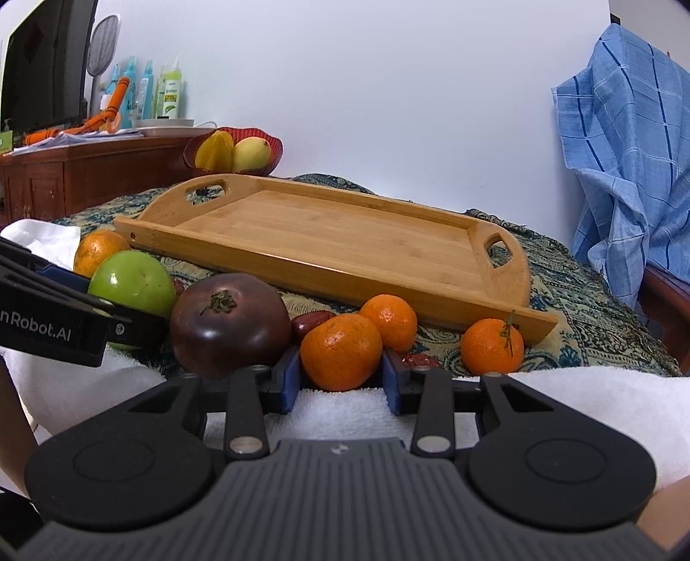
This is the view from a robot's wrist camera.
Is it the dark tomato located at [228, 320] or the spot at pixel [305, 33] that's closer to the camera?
dark tomato located at [228, 320]

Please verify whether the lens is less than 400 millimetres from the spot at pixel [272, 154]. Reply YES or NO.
NO

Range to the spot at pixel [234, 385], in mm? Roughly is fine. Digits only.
84

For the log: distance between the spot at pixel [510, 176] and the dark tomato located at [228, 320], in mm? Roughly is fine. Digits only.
779

